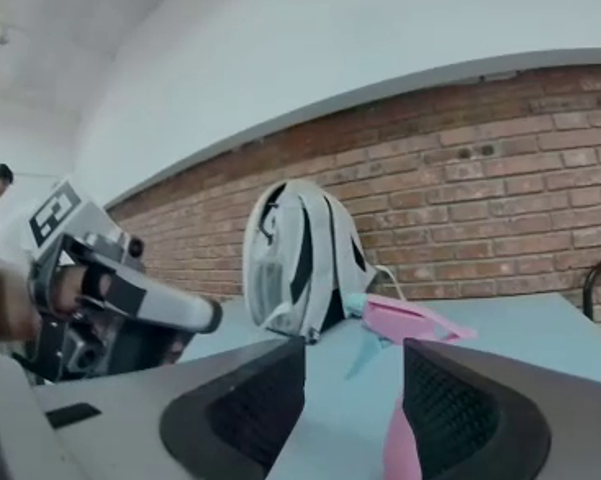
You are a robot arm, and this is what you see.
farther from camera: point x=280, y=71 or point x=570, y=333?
point x=280, y=71
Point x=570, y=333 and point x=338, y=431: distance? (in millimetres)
486 mm
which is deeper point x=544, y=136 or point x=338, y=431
point x=544, y=136
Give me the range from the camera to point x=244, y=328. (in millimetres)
754 mm
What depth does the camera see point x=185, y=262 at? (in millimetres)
1472 mm
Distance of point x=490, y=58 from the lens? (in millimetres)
436 mm
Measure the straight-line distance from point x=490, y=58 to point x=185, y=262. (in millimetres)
1687 mm
